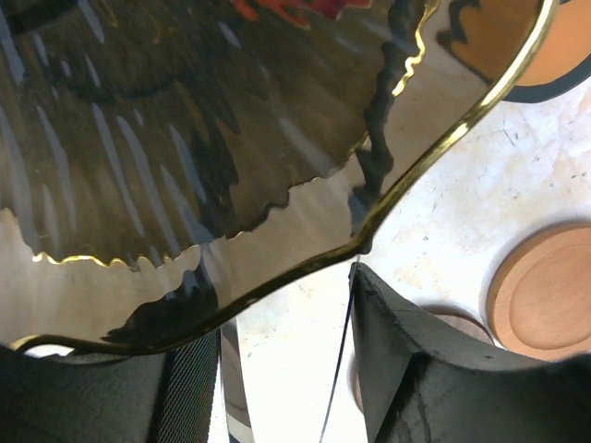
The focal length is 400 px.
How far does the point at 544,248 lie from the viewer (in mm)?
220

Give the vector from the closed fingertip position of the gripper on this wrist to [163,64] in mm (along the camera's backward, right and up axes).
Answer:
(-22, -54, 88)

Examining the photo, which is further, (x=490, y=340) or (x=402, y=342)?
(x=490, y=340)

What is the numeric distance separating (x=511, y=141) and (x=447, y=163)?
3.5 centimetres

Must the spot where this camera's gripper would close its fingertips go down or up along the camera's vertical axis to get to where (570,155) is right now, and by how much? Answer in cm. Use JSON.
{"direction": "up", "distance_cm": 5.4}

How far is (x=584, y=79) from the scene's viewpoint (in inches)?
7.83

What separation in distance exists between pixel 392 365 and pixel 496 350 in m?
0.025

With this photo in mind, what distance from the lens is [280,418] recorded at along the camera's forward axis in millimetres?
246

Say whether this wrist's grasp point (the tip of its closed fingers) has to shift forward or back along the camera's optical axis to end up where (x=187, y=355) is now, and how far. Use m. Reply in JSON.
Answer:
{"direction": "back", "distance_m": 0.058}

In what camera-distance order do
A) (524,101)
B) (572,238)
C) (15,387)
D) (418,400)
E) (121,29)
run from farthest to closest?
(572,238) > (524,101) > (121,29) > (418,400) > (15,387)

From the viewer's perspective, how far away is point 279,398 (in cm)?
24.1

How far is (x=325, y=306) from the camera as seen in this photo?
22.4 cm

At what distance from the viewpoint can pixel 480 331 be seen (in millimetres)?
234

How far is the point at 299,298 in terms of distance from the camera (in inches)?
8.66

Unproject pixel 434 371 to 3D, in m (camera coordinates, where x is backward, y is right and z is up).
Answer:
(-0.068, 0.024, -0.026)

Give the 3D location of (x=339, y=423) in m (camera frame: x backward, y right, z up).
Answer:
(-0.252, 0.028, -0.128)

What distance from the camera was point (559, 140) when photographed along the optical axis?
20.8 cm

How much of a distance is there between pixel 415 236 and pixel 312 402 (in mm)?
120

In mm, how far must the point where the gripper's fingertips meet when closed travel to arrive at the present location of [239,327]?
87

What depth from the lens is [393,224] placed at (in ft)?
0.697

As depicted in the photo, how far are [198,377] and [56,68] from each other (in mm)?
148

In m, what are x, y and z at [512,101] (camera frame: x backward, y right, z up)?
(-0.197, 0.107, 0.060)

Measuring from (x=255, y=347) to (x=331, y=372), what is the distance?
1.96 inches

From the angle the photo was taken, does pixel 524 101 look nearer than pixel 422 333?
No

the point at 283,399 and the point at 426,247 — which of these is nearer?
the point at 426,247

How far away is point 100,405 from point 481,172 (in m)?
0.205

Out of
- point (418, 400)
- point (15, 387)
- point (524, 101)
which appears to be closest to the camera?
point (15, 387)
